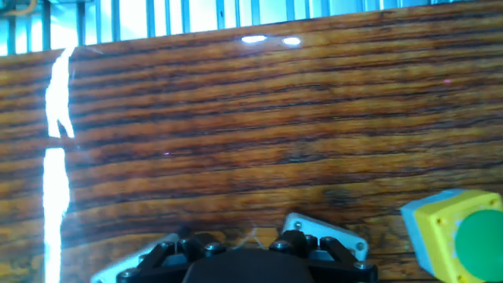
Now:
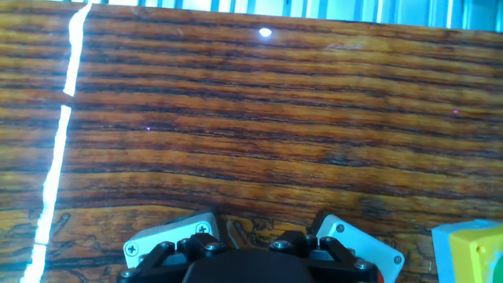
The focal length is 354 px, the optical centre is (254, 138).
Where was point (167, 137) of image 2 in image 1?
[127, 167]
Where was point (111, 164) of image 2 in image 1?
[79, 203]
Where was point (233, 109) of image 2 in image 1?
[186, 128]
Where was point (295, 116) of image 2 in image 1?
[246, 123]
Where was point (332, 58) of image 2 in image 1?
[272, 61]
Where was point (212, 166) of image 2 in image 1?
[175, 186]
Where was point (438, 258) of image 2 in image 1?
[411, 235]
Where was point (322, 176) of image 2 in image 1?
[283, 176]
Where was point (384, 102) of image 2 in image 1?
[330, 94]
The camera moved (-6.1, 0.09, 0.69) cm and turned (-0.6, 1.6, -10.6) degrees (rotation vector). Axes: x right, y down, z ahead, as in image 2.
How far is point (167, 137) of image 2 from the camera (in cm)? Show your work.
Match in image 1: (127, 167)
Lens distortion: small
With the camera's turn undone = (127, 167) rotated by (0.6, -1.6, 10.6) degrees = (113, 139)
Disparity in x = 113 - 167 = -54 px
Pixels from centre = 113 - 254 = -141 px
Depth = (focal length · move right - pixels from centre · move ahead) / disparity = (354 · (-6.1) - (-141) · 0.69) / (-54) = (-2159.4 - (-97.29)) / (-54) = -2062.11 / (-54) = 38.2 cm
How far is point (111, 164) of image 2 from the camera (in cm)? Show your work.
Match in image 1: (79, 203)
Lens distortion: small
With the camera's turn undone = (79, 203) rotated by (0.6, -1.6, 10.6) degrees = (58, 165)
Disparity in x = 58 - 111 = -53 px
Pixels from centre = 58 - 254 = -196 px
Depth = (focal length · move right - pixels from centre · move ahead) / disparity = (354 · (-6.1) - (-196) · 0.69) / (-53) = (-2159.4 - (-135.24)) / (-53) = -2024.16 / (-53) = 38.2 cm
